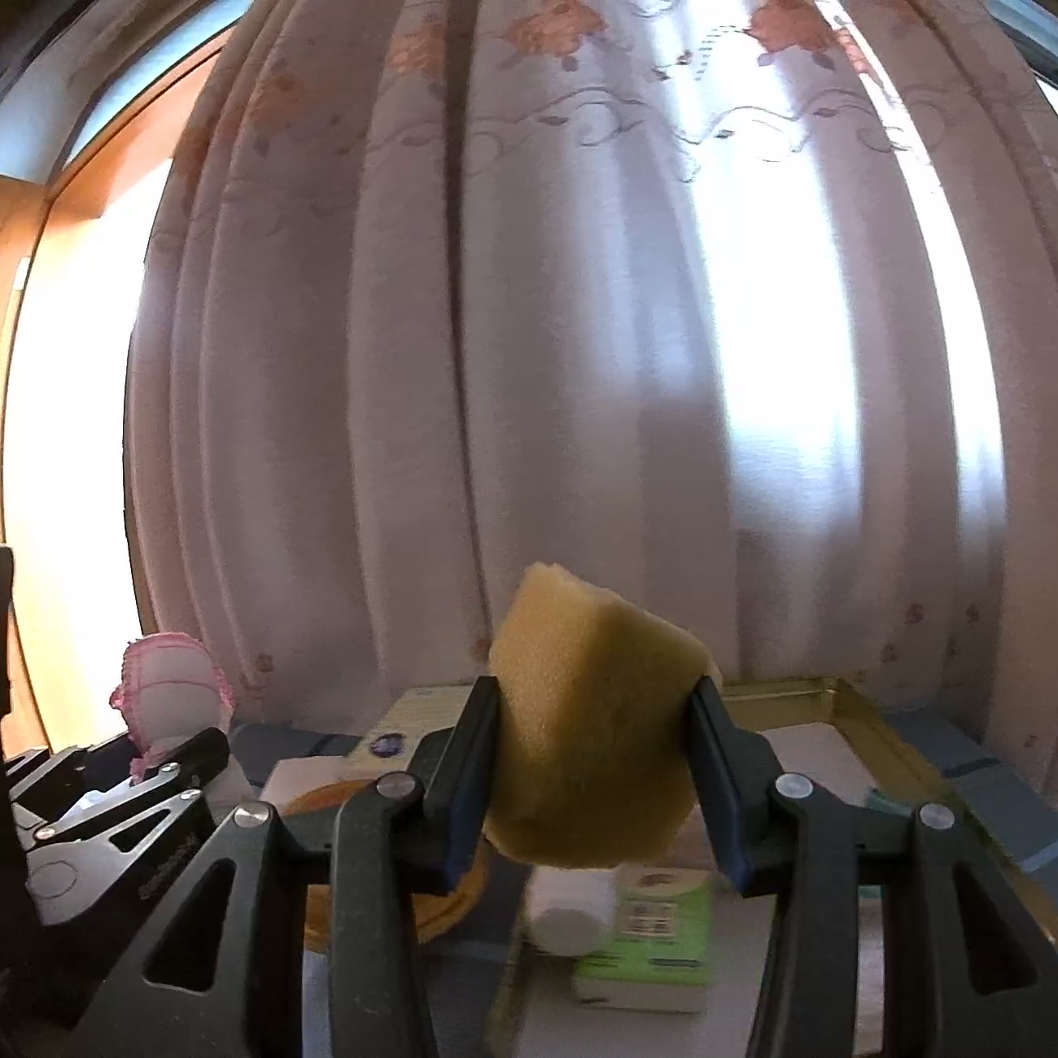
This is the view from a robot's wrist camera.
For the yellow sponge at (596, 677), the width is 0.04 meters.
